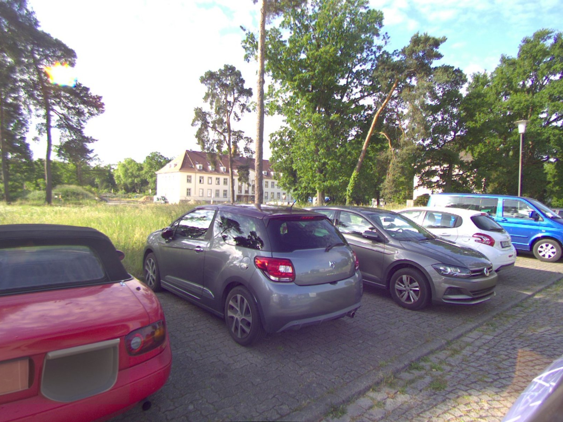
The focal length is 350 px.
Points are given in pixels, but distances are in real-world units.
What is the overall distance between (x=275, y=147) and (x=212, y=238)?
71.9 meters

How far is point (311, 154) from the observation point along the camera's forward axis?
44.3 metres

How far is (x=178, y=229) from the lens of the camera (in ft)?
16.3

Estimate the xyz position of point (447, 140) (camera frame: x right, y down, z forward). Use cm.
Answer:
(2292, -935, 4939)

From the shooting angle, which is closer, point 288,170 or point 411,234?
point 411,234

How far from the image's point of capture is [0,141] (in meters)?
34.5

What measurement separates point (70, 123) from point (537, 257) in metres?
47.4

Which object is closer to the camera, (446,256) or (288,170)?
(446,256)

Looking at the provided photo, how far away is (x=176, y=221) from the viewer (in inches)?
201

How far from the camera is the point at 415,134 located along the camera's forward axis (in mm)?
40654

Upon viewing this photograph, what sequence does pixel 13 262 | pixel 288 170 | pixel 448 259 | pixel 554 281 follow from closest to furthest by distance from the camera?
pixel 13 262 → pixel 448 259 → pixel 554 281 → pixel 288 170

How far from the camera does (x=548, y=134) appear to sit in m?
48.0

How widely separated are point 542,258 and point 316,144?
34.8 metres

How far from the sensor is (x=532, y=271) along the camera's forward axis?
885 centimetres

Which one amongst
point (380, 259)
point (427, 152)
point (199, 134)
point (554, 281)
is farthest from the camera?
point (199, 134)

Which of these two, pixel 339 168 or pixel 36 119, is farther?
pixel 339 168

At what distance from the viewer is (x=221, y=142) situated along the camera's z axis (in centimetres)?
5510

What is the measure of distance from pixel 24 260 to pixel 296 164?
4231 centimetres

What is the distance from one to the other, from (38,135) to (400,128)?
3998 cm

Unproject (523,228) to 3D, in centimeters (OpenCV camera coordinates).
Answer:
(754, 53, 1134)

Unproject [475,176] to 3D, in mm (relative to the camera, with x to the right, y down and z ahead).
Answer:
(28739, -5043, 53448)

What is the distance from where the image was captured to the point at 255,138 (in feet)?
63.7

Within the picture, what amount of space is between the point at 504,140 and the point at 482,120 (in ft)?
15.8
